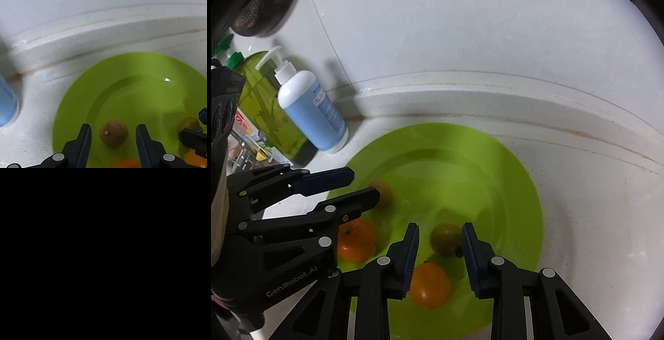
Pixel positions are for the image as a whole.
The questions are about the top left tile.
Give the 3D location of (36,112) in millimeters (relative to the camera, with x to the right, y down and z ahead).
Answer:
(-86, 36, 185)

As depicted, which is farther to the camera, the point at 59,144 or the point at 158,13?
the point at 158,13

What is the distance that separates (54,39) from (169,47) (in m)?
0.189

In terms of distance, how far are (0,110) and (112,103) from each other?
13.2 cm

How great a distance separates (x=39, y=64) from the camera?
0.216m

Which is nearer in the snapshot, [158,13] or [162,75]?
[162,75]

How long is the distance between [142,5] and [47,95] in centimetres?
19.1

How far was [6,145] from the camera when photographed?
15.8 cm

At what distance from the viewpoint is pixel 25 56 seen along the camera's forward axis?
0.195 m

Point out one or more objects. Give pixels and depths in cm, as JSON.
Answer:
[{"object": "green plate", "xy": [140, 68], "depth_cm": 20.1}, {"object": "brown round fruit", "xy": [113, 133], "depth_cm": 14.3}, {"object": "greenish fruit", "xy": [188, 123], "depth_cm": 14.6}]

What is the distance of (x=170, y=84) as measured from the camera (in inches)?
7.71

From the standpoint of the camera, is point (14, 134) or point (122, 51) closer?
point (14, 134)

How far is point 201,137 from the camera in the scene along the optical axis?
102 millimetres

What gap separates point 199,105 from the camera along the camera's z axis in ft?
0.576

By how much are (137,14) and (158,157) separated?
8.20 inches

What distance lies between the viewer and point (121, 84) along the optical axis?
0.639 feet

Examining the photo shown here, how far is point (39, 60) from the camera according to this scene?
21.1 cm

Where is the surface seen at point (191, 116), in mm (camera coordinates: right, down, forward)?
(112, 41, 173)
